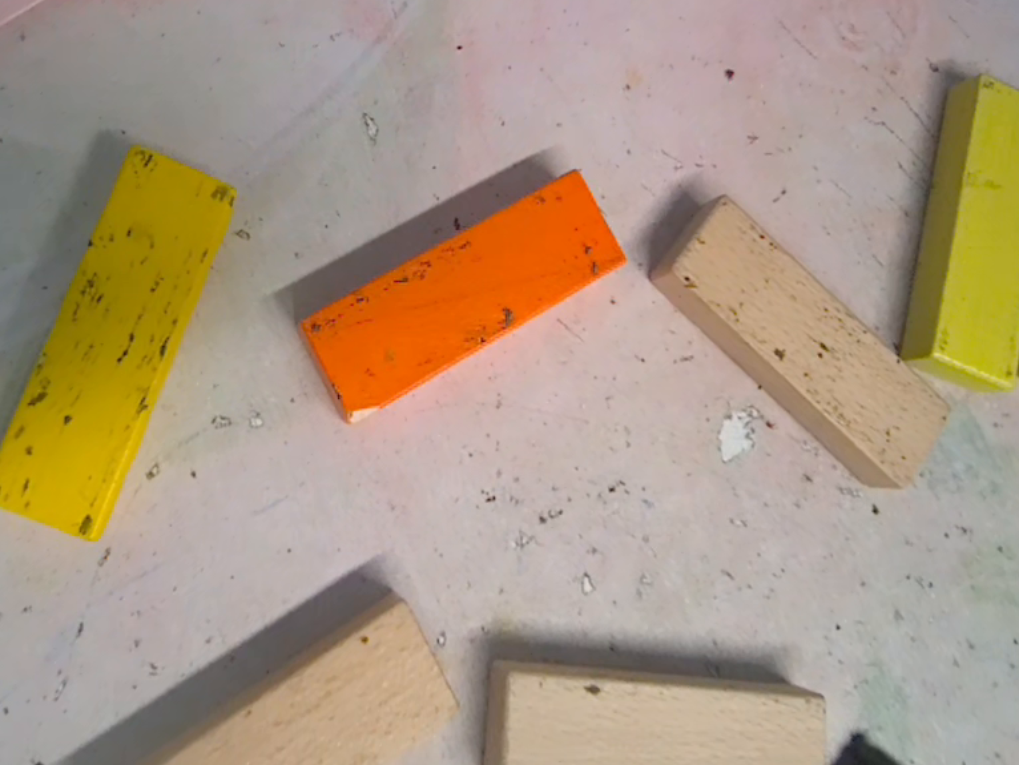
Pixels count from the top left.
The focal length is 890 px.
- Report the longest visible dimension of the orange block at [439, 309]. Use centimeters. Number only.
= 8.6
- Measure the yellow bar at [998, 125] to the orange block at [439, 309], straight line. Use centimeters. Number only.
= 18.8
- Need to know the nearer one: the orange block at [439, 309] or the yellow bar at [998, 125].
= orange block
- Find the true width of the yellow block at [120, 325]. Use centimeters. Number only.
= 2.9
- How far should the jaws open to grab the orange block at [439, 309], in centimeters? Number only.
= 2.7
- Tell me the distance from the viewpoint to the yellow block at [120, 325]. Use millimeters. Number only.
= 222
